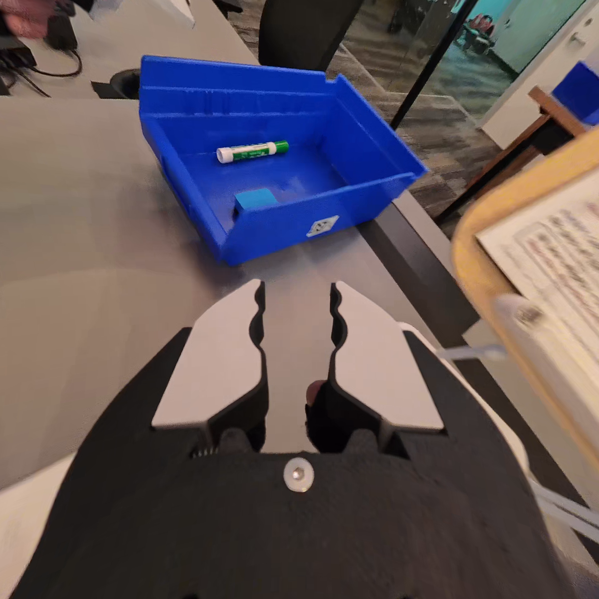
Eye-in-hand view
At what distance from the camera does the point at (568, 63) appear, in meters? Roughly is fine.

2.42

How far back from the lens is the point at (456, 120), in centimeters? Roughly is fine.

298

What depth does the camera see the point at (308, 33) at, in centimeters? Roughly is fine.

84

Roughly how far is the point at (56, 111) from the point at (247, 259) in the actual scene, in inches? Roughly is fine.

12

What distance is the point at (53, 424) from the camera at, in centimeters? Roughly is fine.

19

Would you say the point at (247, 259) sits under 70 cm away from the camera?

Yes.

